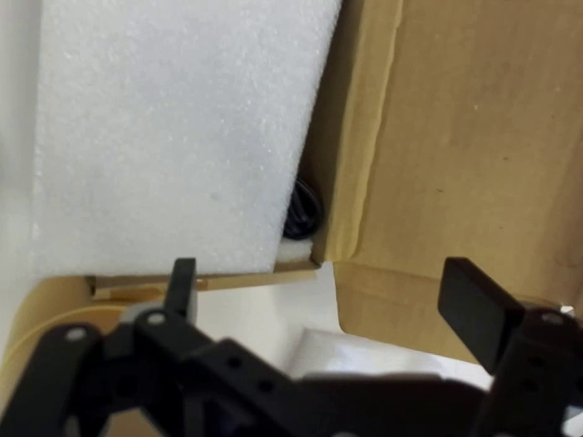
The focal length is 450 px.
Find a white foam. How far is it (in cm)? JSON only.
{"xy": [179, 129], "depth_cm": 19.0}
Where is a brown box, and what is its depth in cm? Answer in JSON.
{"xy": [481, 154], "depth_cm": 21.7}
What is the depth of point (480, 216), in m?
0.225
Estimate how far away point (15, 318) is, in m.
0.250
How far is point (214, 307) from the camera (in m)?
0.294
